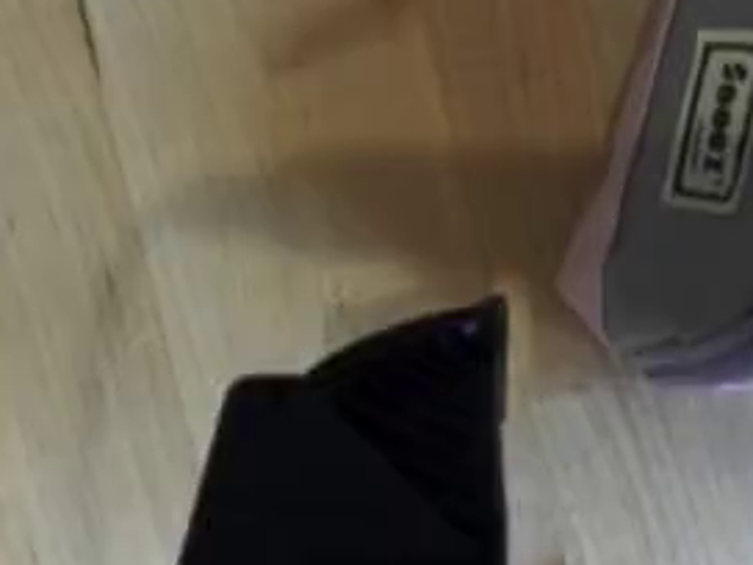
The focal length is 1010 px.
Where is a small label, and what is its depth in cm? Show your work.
Pixel: (732, 56)
Edge pixels: (699, 208), (741, 30)
Apparent span = sqrt((741 - 699)^2 + (208 - 30)^2) = 183 px
Physical span: about 4.1 cm
Depth = focal length * physical span / apparent span = 1010 * 4.1 / 183 = 22.6 cm
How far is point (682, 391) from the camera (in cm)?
28.0
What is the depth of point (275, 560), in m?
0.112
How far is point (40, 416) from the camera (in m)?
0.283
